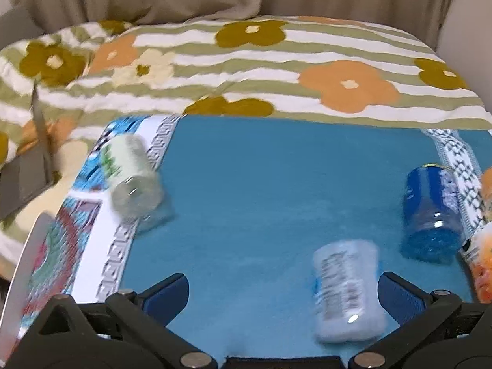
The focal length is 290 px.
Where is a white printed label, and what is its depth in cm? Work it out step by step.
Position in the image: (345, 289)
Endpoints: (319, 287), (361, 281)
Span in the image = √((361 - 319)² + (287 - 281)²) = 42 px
Real span ≈ 3.3 cm
Depth = focal length × real span / span in the image = 290 × 3.3 / 42 = 22.8 cm
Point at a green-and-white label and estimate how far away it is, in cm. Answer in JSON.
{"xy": [129, 172], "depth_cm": 27.3}
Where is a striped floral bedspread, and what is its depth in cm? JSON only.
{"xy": [289, 66], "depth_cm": 82.8}
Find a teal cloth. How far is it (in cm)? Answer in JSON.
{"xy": [273, 180], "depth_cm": 35.0}
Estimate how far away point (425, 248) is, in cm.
27.6
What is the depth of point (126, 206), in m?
0.283
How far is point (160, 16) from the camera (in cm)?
115.1
